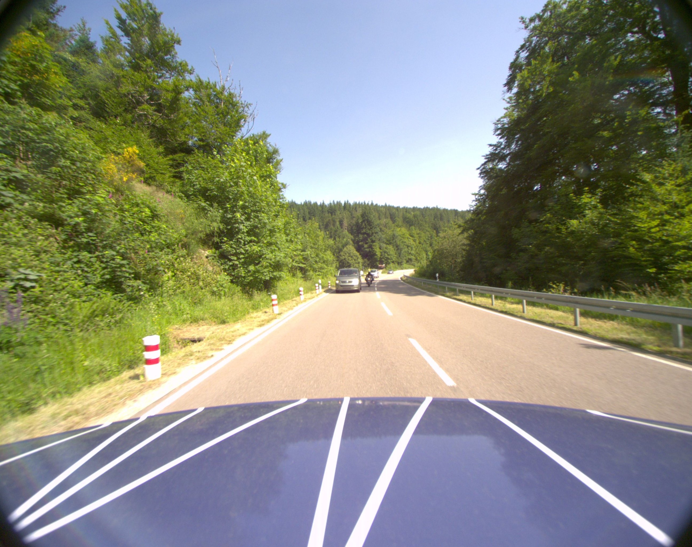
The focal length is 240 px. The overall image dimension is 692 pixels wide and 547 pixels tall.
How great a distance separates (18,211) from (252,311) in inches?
283

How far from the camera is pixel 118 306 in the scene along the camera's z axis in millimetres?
6270

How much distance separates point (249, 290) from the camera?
13.1 metres

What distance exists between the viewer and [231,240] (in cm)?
1216

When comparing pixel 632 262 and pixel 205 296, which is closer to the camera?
pixel 205 296

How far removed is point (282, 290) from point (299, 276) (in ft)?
30.2

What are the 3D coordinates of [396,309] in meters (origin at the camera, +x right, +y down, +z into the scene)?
(2.13, 1.46, 10.61)

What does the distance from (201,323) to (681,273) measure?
16.0m

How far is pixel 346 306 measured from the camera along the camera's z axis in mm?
12066

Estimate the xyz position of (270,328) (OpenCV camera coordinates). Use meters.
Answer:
(-2.43, 1.66, 7.70)

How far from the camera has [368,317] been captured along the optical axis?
8938mm

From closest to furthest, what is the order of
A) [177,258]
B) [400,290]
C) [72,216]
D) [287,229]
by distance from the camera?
1. [72,216]
2. [177,258]
3. [287,229]
4. [400,290]

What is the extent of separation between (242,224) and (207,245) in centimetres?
201

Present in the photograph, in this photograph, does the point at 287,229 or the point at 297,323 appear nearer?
the point at 297,323

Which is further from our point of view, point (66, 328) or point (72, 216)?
point (72, 216)

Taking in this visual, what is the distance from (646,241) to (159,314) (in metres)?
16.6

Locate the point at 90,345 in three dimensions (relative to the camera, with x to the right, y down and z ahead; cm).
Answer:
(-530, 143, 503)

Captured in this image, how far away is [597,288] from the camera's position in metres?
10.9

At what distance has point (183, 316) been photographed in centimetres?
788

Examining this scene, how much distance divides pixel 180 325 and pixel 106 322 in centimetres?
213

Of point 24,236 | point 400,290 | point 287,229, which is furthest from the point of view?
point 400,290

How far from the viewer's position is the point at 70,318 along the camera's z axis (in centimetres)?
517

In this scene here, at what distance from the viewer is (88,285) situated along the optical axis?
6363 mm
